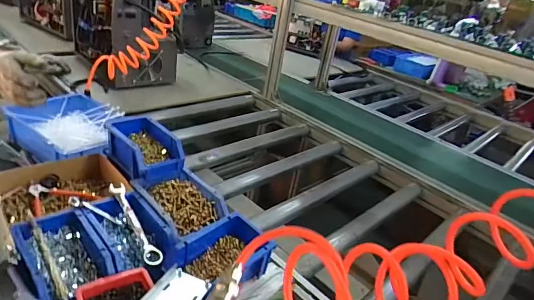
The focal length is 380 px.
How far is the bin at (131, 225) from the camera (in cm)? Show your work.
Edge pixels: (103, 202), (158, 278)
Actual span: about 15.9 cm
Span in pixels = sqrt((158 - 103)^2 + (278 - 202)^2) = 94 px
Depth = focal length * actual span / span in pixels = 380 * 15.9 / 94 = 64.3 cm
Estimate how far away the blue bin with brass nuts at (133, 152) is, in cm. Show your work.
Edge pixels: (107, 153), (184, 153)
Actual span: about 16.2 cm
Span in pixels = 184 - 107 = 77 px
Depth = focal length * actual span / span in pixels = 380 * 16.2 / 77 = 79.9 cm
